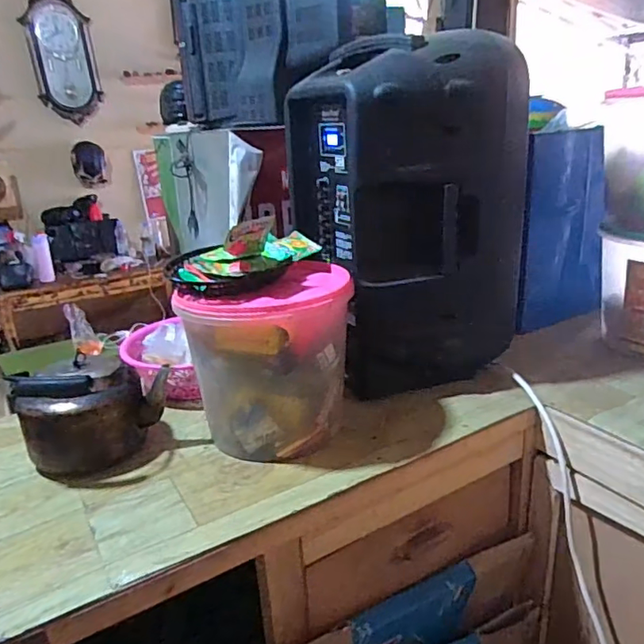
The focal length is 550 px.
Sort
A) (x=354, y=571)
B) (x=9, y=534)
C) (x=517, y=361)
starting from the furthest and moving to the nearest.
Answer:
(x=517, y=361) → (x=354, y=571) → (x=9, y=534)

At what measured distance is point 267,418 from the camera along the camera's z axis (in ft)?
2.55

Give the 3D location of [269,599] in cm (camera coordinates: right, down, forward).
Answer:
(-6.8, 36.0, 71.0)

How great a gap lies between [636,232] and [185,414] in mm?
856

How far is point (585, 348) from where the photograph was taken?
1.08 m

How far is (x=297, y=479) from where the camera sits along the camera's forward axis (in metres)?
0.75

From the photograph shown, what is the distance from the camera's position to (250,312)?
729mm

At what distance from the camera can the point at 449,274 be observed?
34.51 inches

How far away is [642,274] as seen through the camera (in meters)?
0.98

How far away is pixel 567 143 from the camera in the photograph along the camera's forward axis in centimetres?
123.3

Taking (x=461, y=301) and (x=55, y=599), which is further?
(x=461, y=301)

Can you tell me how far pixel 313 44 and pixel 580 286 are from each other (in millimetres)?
866

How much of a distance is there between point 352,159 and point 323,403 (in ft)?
1.21

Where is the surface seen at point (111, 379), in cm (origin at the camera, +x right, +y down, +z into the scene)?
(-29.2, 8.0, 76.0)

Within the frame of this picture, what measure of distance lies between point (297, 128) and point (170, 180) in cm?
81.2

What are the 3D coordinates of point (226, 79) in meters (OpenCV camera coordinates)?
(-0.254, -0.644, 1.458)

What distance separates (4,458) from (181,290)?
15.98 inches

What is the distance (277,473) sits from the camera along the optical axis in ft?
2.51

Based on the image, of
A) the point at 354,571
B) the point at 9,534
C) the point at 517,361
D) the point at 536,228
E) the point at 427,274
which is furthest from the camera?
the point at 536,228

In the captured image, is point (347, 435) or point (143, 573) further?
point (347, 435)

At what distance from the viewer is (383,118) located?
2.572 ft

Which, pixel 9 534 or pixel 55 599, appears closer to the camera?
pixel 55 599

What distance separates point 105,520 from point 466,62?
788 millimetres
